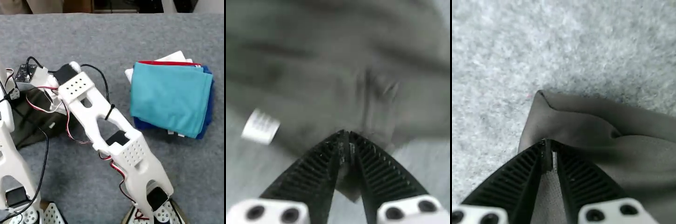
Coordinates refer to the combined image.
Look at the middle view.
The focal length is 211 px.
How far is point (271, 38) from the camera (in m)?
0.14
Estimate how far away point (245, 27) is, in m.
0.14
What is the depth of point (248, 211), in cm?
7.2
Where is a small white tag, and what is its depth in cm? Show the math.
Position in the image: (260, 126)
Edges: (246, 121), (274, 135)
Span in pixels = sqrt((274 - 246)^2 + (135 - 121)^2) = 31 px
Actual span: about 2.3 cm
Depth = focal length * actual span / span in pixels = 211 * 2.3 / 31 = 15.7 cm
